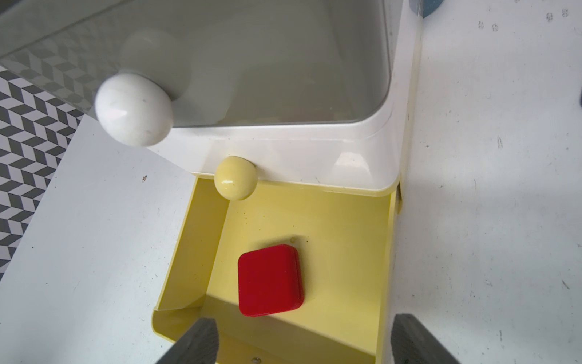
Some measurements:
distance camera to the spot at pixel x=503, y=337:
16.7 centimeters
closest to lens, the spot at pixel x=91, y=328 or the spot at pixel x=86, y=209:
The spot at pixel x=91, y=328
camera-to-spot at pixel x=379, y=55 distance:
7.7 centimeters
distance the spot at pixel x=540, y=148 to the spot at pixel x=86, y=209:
59.3 centimeters
nearer item, the spot at pixel x=540, y=148 vs the spot at pixel x=205, y=311:
The spot at pixel x=540, y=148
the spot at pixel x=291, y=334 z distance from camera:
21.5 centimeters
